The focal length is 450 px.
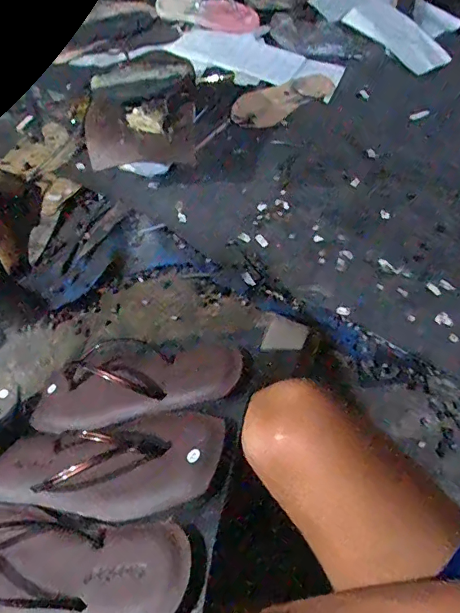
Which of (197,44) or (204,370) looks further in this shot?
(197,44)

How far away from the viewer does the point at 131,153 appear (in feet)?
2.506

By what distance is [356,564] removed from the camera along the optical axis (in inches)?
13.64

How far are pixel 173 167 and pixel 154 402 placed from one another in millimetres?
458

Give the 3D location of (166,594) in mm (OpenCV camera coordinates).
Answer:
(-43, 195, 307)

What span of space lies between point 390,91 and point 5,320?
0.934 meters

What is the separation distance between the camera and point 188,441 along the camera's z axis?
390 millimetres

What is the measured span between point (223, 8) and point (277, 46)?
0.577ft

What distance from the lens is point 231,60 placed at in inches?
41.24

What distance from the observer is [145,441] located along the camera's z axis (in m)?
0.407

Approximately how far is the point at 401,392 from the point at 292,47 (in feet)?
2.749

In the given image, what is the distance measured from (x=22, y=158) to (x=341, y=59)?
2.441 feet

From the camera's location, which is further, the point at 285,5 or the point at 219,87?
the point at 285,5

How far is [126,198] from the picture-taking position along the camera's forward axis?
0.764 metres

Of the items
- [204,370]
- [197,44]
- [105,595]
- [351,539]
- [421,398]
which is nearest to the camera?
[105,595]

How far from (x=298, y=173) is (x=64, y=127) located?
471 mm

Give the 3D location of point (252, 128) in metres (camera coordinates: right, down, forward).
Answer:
(0.044, -0.354, 0.885)

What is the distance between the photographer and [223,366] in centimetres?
43.4

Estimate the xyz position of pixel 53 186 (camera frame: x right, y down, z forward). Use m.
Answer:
(-0.304, -0.207, 0.765)

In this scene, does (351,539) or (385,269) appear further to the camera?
(385,269)

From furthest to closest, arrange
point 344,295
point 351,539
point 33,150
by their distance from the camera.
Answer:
1. point 33,150
2. point 344,295
3. point 351,539

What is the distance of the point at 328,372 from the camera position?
24.64 inches

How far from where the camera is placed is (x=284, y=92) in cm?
91.8
